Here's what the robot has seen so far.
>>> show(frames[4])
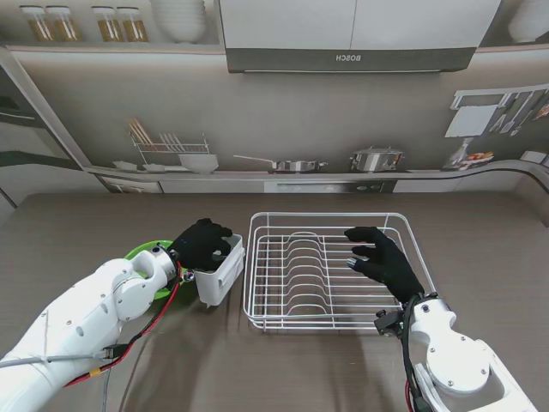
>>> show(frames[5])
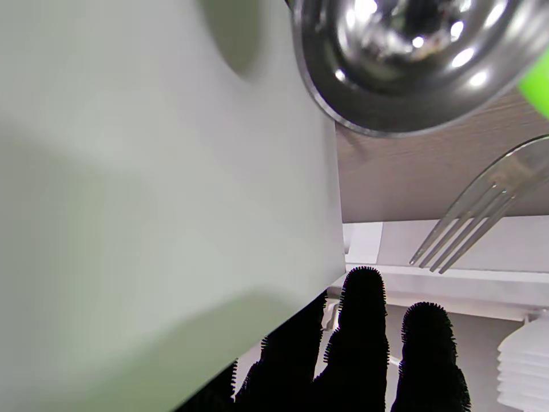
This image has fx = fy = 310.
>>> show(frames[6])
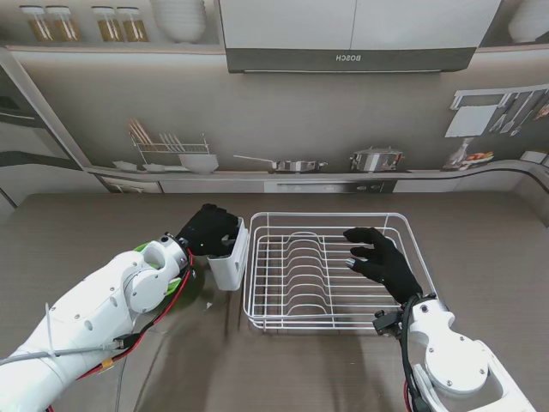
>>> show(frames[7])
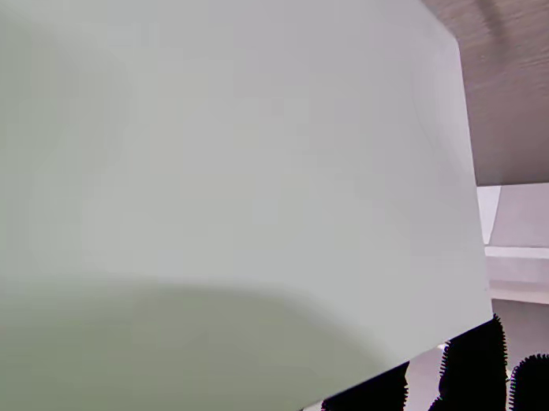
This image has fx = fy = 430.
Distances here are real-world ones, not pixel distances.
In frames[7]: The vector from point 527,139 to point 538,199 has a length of 89 millimetres.
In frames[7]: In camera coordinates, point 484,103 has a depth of 244 millimetres.
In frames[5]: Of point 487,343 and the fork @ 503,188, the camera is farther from point 487,343.
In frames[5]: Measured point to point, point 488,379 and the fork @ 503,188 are 268 millimetres apart.
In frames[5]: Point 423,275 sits 350 millimetres from the camera.
